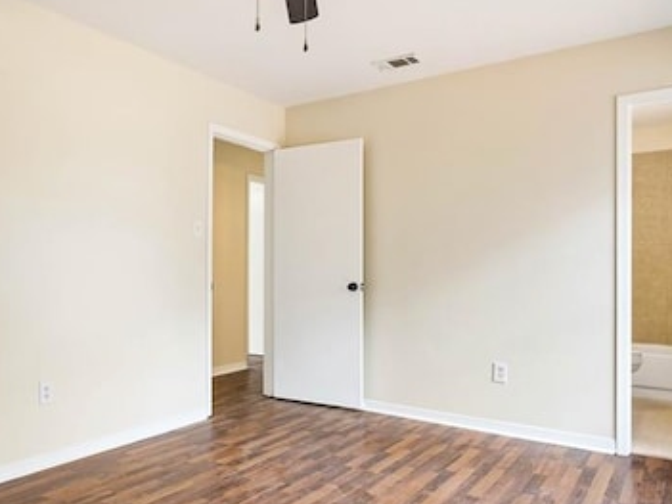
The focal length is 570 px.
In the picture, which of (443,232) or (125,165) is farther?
(443,232)

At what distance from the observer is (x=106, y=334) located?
3.36 meters

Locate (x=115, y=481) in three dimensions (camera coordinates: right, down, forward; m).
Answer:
(-1.17, 1.22, 2.83)

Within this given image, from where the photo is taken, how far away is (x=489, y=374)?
4140 mm

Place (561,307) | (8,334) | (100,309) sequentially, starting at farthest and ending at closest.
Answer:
(561,307) → (100,309) → (8,334)

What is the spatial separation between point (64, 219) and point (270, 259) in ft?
6.92

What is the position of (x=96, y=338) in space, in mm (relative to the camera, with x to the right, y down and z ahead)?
(-1479, 532, 3296)

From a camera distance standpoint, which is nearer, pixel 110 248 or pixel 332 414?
pixel 110 248

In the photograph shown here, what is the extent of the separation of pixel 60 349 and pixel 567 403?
126 inches

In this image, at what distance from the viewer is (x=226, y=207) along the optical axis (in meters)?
6.08

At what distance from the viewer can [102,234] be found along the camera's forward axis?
3.36 m

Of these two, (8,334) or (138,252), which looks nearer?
(8,334)

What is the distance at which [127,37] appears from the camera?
3.45m

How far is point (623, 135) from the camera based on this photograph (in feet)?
12.5

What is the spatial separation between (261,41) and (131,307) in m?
1.90

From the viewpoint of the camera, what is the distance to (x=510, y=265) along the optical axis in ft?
13.4

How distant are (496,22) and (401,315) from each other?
2123mm

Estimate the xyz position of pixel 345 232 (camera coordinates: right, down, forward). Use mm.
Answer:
(52, -149, 4611)

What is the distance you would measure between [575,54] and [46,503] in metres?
4.08

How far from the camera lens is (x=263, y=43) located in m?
3.62

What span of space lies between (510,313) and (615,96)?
4.93ft

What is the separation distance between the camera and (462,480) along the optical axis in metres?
3.16

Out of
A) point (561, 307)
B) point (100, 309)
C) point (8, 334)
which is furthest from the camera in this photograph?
point (561, 307)
